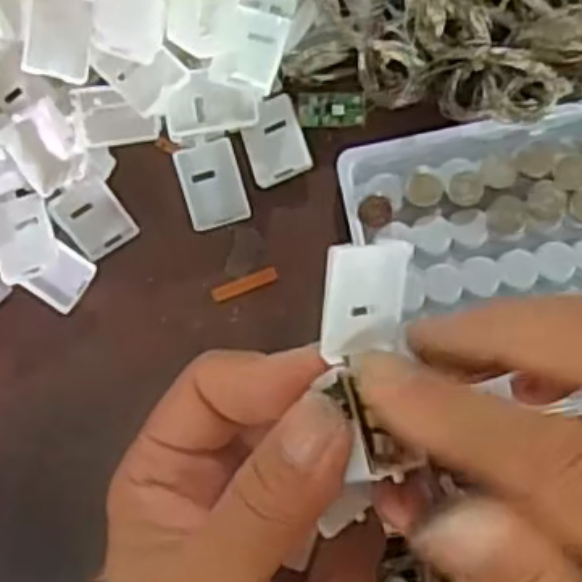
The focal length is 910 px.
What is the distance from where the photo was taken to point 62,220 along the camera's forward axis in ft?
0.952

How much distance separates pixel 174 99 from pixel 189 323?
7.3 cm

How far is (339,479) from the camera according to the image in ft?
0.666

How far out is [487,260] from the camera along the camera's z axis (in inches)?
11.37

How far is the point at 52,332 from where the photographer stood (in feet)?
0.976

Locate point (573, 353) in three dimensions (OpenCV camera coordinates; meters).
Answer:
(0.056, 0.013, 0.184)

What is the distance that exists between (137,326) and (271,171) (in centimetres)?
6.8

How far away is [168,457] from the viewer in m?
0.237

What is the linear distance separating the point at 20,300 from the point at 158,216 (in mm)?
55

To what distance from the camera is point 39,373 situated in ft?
0.976

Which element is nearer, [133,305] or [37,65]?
[37,65]

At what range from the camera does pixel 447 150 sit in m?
0.291

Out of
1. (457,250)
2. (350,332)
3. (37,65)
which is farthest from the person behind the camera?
(457,250)

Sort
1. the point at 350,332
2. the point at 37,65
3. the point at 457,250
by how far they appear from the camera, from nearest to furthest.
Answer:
the point at 350,332
the point at 37,65
the point at 457,250

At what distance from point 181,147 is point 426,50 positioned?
83 mm

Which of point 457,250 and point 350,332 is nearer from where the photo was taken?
point 350,332

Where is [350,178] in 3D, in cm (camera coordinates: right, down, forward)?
(1.9, -3.6, 29.1)

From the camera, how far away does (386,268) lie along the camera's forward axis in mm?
205

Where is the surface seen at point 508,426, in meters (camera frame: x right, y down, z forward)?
(0.042, 0.026, 0.179)

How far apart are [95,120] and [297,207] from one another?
72 millimetres

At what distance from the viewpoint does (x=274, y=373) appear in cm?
21.5

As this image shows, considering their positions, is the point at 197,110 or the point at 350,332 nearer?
the point at 350,332
